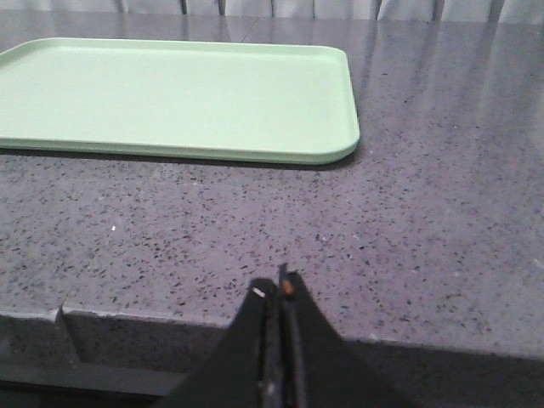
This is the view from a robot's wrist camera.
### What is the Euclidean distance between the surface at <113, 315> and the surface at <383, 223>?
146 mm

### Please tell me the depth of the surface at <113, 315> as seen from the camera.
181 mm

### Range to the surface at <370, 335>?
173 mm

### Find the distance between the surface at <119, 350> and the camera.
189 mm

### The surface at <348, 161> — depth?
294 mm

### Please report the distance between the lens and the surface at <182, 393>.
65 mm

